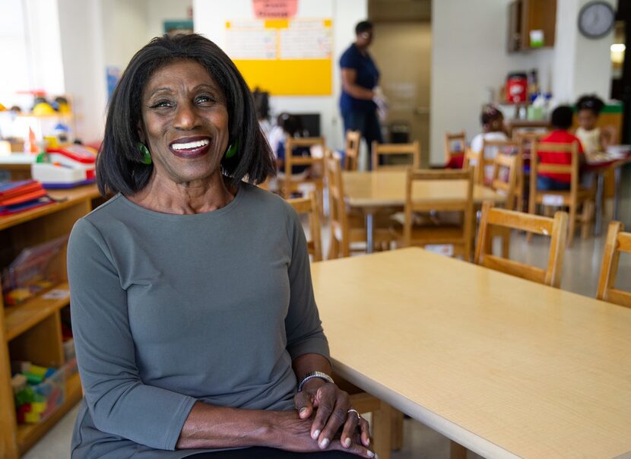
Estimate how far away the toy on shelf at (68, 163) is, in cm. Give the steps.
Opposite edges: (31, 166), (95, 166)
Actual size ≈ 29.8 cm
Apparent size = 95 - 31 = 64 px
Focal length ≈ 650 px
Distance from the camera = focal length × actual size / apparent size = 650 × 29.8 / 64 = 302.7 cm
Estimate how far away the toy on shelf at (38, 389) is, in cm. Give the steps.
Opposite edges: (28, 362), (28, 423)
Actual size ≈ 24.2 cm
Apparent size = 423 - 362 = 61 px
Distance from the camera = focal length × actual size / apparent size = 650 × 24.2 / 61 = 257.9 cm
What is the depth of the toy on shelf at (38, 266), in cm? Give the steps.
Opposite edges: (67, 235), (6, 303)
Actual size ≈ 38.6 cm
Apparent size = √((67 - 6)² + (303 - 235)²) = 91 px
Distance from the camera = focal length × actual size / apparent size = 650 × 38.6 / 91 = 275.7 cm
